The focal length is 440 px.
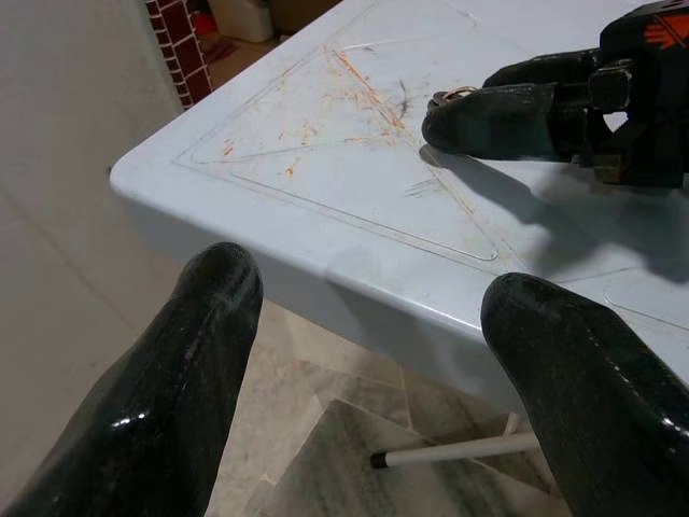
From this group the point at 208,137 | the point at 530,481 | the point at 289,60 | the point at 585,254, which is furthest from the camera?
the point at 530,481

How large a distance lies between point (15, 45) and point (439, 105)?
0.551 meters

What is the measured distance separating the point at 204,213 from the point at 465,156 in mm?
126

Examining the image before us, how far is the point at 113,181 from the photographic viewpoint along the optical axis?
0.710ft

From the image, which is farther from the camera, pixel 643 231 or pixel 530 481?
pixel 530 481

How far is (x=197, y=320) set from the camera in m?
0.069

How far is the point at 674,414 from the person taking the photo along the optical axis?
55 mm

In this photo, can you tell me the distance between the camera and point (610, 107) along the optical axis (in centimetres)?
13.6

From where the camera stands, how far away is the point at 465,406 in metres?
0.851

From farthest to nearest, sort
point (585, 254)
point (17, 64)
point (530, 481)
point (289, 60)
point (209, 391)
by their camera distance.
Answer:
point (530, 481)
point (17, 64)
point (289, 60)
point (585, 254)
point (209, 391)

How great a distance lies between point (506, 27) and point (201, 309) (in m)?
0.324

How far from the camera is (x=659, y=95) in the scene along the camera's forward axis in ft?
0.425

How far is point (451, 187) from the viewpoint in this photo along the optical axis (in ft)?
0.639

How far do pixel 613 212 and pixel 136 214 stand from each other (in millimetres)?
218

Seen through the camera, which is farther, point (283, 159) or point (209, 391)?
point (283, 159)

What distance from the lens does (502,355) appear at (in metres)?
0.096

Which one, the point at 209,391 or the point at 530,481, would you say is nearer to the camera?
the point at 209,391

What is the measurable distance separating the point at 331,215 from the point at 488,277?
7.0cm

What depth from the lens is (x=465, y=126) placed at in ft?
0.603

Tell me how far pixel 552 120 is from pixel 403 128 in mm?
89

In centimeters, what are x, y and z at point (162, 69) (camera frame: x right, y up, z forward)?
(-28.0, 28.8, 64.9)

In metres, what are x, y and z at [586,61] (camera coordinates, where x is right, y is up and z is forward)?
(0.103, 0.085, 0.184)

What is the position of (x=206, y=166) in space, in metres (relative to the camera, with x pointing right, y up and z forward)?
(-0.071, 0.047, 0.218)
